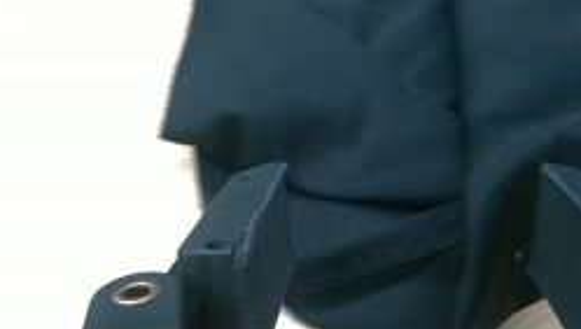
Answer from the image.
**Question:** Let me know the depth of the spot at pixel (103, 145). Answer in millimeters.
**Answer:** 205 millimeters

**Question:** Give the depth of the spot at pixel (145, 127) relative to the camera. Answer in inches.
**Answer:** 8.1 inches

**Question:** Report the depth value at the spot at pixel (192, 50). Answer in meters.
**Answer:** 0.185 meters

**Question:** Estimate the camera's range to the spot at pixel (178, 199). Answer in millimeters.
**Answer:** 179 millimeters

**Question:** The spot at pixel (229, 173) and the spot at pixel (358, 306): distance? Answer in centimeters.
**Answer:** 6.5 centimeters

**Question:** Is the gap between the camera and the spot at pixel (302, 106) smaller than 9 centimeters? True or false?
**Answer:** false

